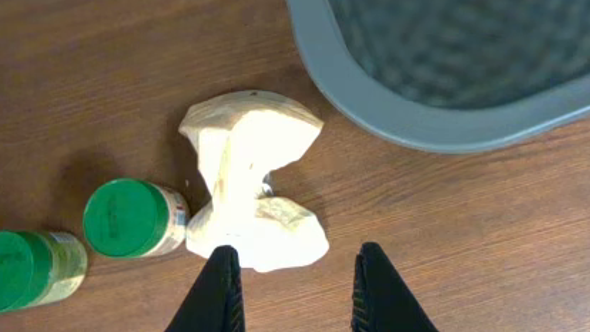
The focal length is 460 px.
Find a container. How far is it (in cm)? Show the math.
Position in the image: (26, 265)
Edge pixels: (23, 231), (23, 308)
Span in pixels = 308 − 231 = 77 px
True span ≈ 6.3 cm
Distance = focal length × true span ÷ span in pixels = 460 × 6.3 ÷ 77 = 37.6 cm
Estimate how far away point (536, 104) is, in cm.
19.0
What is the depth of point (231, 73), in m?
0.506
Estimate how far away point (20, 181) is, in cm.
49.5
